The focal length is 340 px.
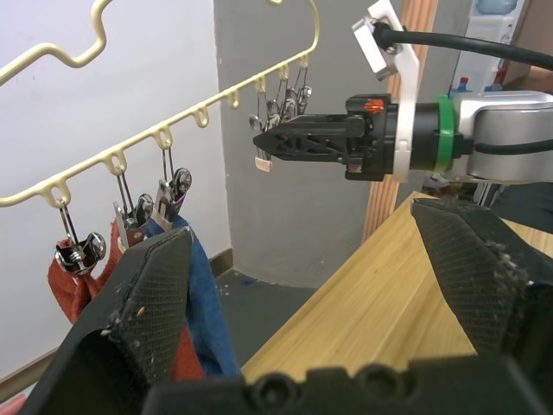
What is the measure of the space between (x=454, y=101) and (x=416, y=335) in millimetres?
248

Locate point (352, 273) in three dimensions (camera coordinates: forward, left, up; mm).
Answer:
(431, -95, -84)

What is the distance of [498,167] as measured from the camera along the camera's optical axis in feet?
0.673

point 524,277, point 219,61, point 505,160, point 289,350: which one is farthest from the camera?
point 219,61

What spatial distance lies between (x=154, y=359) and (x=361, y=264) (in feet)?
1.314

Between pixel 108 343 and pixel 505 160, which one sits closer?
pixel 108 343

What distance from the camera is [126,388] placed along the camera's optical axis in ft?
0.218

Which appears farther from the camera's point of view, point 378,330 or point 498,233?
point 378,330

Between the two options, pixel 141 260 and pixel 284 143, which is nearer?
pixel 141 260

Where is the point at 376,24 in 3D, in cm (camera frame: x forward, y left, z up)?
(20.5, -6.0, 11.1)

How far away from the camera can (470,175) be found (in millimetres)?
219

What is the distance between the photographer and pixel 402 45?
0.678ft

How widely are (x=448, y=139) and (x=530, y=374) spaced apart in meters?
0.174

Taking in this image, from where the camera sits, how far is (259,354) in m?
0.336

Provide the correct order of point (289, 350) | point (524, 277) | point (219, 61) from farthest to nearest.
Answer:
point (219, 61)
point (289, 350)
point (524, 277)

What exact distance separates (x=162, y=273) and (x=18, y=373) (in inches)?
48.37

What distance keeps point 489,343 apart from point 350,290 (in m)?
0.348

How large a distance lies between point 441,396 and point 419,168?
0.656ft

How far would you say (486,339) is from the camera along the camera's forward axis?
0.072 metres

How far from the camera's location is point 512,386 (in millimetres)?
49

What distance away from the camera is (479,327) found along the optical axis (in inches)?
2.93

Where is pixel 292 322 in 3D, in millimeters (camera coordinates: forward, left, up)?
(371, -16, -125)

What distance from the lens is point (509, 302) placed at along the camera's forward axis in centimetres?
6.3
